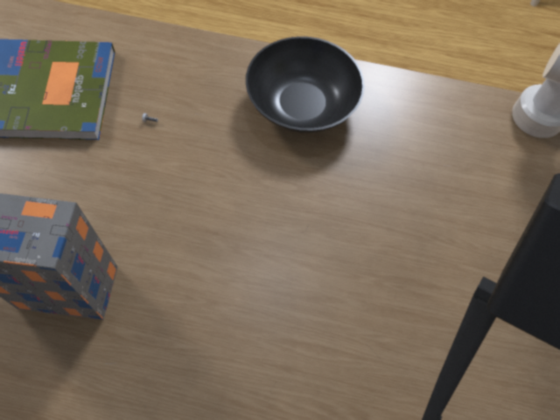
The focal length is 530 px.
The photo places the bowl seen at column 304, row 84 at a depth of 764 millimetres.
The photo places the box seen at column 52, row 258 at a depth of 458 millimetres.
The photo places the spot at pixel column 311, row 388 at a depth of 579 millimetres.
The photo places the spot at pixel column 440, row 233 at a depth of 671 millimetres.
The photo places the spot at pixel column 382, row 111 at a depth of 753 millimetres.
